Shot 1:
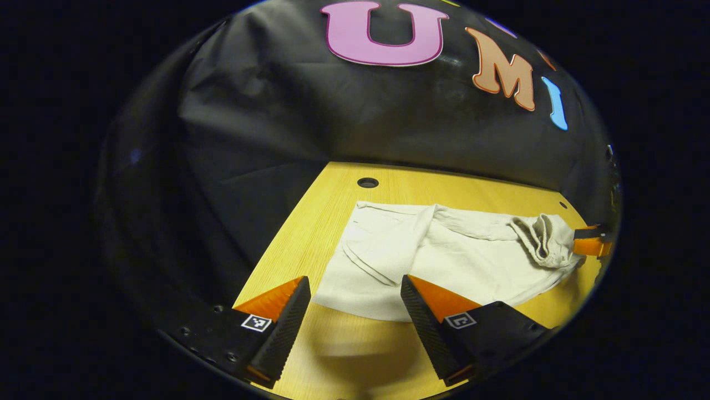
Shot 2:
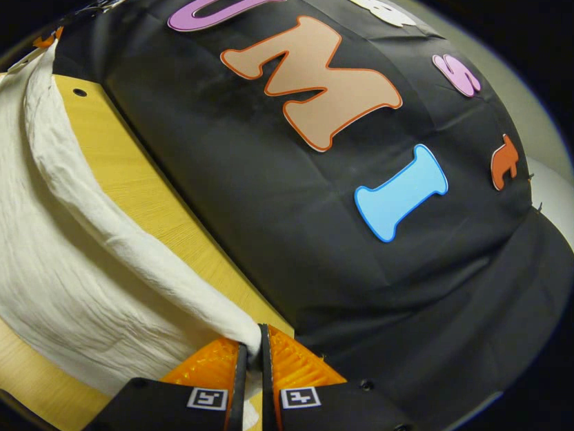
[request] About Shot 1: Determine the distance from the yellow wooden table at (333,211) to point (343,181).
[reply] 14.3 cm
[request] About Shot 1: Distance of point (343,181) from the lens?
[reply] 45.9 cm
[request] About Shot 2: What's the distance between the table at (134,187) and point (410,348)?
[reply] 97.5 cm
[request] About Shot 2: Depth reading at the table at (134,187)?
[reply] 38.0 cm
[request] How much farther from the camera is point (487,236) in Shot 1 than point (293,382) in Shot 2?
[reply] 19.1 cm
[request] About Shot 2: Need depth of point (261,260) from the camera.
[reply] 53.3 cm
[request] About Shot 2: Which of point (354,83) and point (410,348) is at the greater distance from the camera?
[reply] point (410,348)
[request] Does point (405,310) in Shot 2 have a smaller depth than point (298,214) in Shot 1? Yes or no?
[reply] no
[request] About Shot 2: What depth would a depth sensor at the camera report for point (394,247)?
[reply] 50.7 cm
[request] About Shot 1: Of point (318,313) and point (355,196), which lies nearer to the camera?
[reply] point (318,313)
